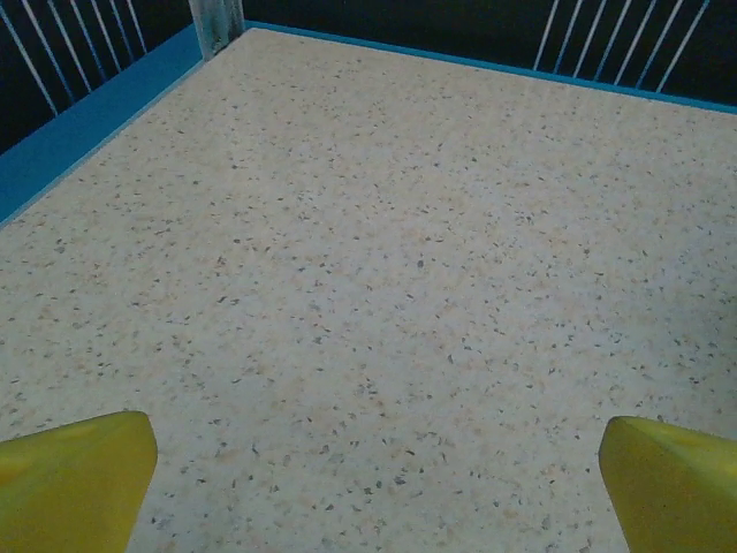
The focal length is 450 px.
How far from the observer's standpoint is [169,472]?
163 mm

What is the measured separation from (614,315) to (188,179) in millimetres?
251

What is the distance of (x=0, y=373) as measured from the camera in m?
0.186

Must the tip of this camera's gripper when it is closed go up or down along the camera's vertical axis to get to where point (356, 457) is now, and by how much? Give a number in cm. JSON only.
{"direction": "down", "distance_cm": 3.5}

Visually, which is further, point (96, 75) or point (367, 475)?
point (96, 75)

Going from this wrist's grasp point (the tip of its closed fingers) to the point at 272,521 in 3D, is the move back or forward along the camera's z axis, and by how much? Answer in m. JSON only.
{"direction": "forward", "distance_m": 0.061}

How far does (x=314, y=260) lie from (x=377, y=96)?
180mm

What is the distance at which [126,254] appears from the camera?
232 mm

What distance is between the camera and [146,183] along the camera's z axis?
26.9 centimetres

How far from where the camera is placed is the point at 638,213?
0.271m

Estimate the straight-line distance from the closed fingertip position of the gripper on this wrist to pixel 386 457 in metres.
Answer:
0.085

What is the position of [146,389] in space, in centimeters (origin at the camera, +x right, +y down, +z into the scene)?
(-9.1, 4.7, 18.4)

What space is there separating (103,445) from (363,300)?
0.488ft

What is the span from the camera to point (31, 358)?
19.0cm

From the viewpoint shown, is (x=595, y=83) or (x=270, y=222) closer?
(x=270, y=222)

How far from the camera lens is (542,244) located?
0.250 m

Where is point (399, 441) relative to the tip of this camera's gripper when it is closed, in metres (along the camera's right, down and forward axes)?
(0.011, 0.030, 0.082)

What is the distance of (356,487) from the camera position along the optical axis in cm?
16.3

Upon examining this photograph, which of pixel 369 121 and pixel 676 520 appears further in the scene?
pixel 369 121

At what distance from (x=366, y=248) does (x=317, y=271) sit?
0.100 feet

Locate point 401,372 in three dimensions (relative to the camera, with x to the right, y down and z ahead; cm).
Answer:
(1.4, 4.2, 19.4)

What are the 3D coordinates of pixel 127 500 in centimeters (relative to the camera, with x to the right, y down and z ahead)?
(-4.6, 4.3, 8.5)

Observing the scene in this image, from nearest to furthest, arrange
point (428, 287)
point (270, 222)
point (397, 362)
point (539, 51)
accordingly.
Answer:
point (397, 362) → point (428, 287) → point (270, 222) → point (539, 51)

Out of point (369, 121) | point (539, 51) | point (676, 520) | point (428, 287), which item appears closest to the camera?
point (676, 520)

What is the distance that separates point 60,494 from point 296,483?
0.106 meters

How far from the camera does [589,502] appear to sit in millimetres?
163

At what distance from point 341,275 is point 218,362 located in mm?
72
